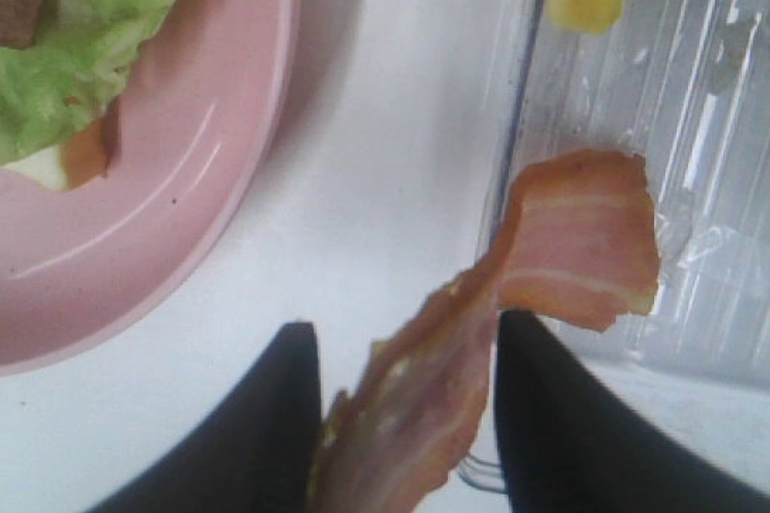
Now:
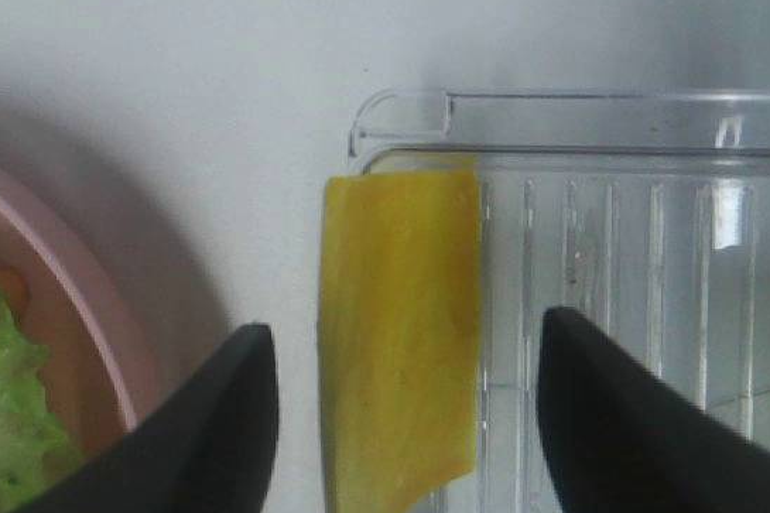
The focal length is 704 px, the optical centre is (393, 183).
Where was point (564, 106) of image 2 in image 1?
out of view
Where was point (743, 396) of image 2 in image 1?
out of view
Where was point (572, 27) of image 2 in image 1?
out of view
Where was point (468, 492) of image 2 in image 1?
[599, 52]
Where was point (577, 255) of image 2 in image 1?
out of view
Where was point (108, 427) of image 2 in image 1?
out of view
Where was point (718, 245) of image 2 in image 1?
out of view
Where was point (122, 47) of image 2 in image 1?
out of view
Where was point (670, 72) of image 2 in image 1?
out of view
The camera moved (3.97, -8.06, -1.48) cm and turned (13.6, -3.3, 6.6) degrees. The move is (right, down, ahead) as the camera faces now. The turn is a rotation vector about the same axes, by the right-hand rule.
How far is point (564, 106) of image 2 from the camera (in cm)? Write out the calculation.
In image 1: out of view, so can't triangulate
Depth by eye ~ 18.5 cm
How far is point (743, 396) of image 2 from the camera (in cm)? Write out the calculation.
In image 1: out of view, so can't triangulate
Depth by eye ~ 18.3 cm
